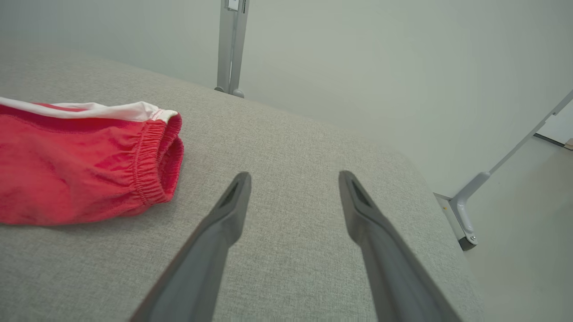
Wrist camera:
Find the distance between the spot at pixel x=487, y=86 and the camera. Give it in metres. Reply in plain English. The camera is separated from the spot at pixel x=487, y=86 by 0.585 m.
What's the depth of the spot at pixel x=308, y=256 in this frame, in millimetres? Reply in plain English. The distance from the camera to the spot at pixel x=308, y=256 is 218 mm.
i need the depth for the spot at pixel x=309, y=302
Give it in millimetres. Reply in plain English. Seen from the camera, the spot at pixel x=309, y=302 lies at a depth of 188 mm.
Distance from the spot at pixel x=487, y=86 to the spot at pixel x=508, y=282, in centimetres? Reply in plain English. Between the spot at pixel x=508, y=282 and the spot at pixel x=487, y=86, the distance is 83.5 cm.
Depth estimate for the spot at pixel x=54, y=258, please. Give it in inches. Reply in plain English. The range from the camera to the spot at pixel x=54, y=258 is 6.3 in.
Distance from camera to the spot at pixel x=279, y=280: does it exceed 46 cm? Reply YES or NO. NO.
